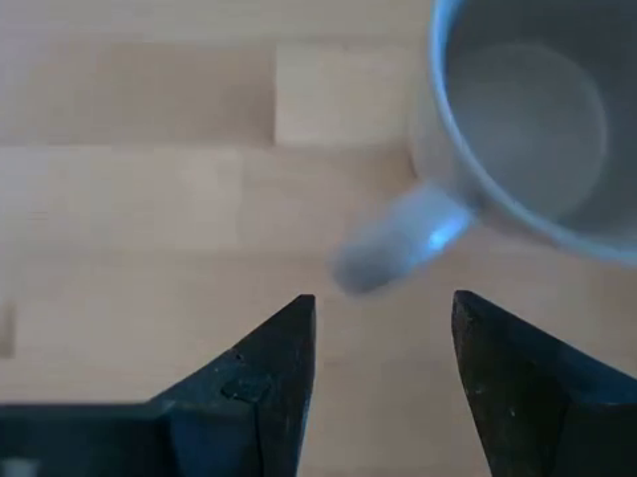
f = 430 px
Operator: Tell me the end-effector-frame translation to the grey-beige mug at (x=584, y=126). Use centimetres. Return JSON. Count right and down and forward as positive.
Robot: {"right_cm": 9.0, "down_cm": -3.8, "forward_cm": 9.1}
